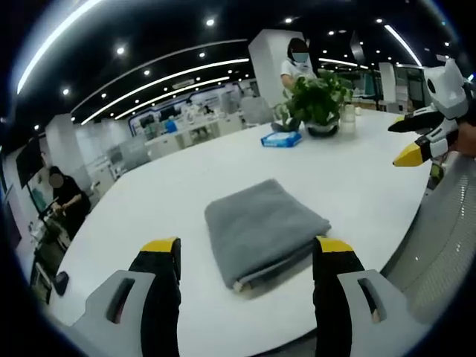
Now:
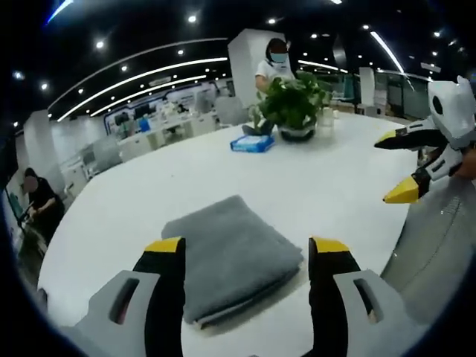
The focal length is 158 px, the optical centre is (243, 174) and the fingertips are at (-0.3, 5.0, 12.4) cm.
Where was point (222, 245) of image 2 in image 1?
[259, 219]
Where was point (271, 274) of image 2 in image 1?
[303, 239]
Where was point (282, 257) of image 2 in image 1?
[312, 227]
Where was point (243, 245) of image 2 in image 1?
[278, 218]
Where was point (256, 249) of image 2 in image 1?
[289, 220]
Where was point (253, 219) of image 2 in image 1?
[287, 197]
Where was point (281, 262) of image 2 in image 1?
[311, 231]
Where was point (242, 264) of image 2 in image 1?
[278, 233]
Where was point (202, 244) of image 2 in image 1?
[241, 220]
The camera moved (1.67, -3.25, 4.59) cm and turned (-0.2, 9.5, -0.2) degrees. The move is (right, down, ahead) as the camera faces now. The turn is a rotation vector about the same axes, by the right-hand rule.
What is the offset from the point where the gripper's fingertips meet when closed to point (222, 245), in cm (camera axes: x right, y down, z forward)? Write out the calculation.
Same point in image 1: (259, 219)
Lens distortion: too large to triangulate
Estimated depth ≈ 23.1 cm
Right of the camera ≈ -3.5 cm
Down from the camera ≈ 11.2 cm
Offset = (right, down, depth) - fingertips = (-3.5, 11.2, 23.1) - (-0.3, 5.0, 12.4) = (-3.2, 6.2, 10.7) cm
Is that point where the fingertips would close? no
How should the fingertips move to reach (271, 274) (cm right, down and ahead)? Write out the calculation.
Same point in image 1: (303, 239)
Lens distortion: too large to triangulate
Estimated depth ≈ 17.3 cm
Right of the camera ≈ 3.6 cm
Down from the camera ≈ 12.9 cm
Offset = (right, down, depth) - fingertips = (3.6, 12.9, 17.3) - (-0.3, 5.0, 12.4) = (3.9, 7.9, 4.9) cm
Is that point where the fingertips would close? no
